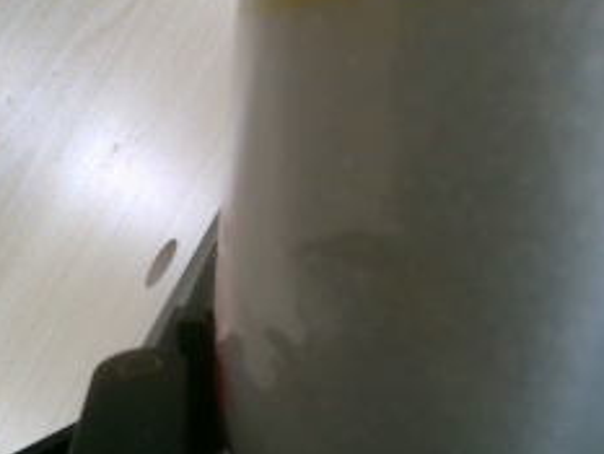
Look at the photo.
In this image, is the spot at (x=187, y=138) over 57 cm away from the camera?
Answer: nope
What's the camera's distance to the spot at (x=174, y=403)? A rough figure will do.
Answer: 7 cm
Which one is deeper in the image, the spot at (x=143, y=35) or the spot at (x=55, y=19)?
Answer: the spot at (x=143, y=35)
